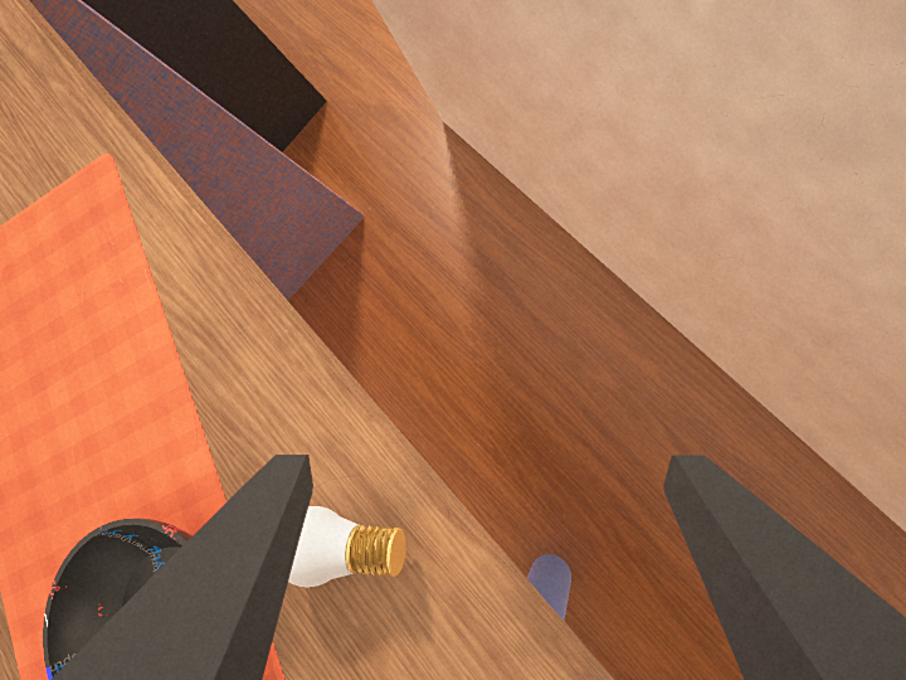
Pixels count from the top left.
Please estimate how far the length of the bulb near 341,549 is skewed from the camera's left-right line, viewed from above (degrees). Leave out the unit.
1
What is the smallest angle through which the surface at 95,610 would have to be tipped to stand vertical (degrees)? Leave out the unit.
40
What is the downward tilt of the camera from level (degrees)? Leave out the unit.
73
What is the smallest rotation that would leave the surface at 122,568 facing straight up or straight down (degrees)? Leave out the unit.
46
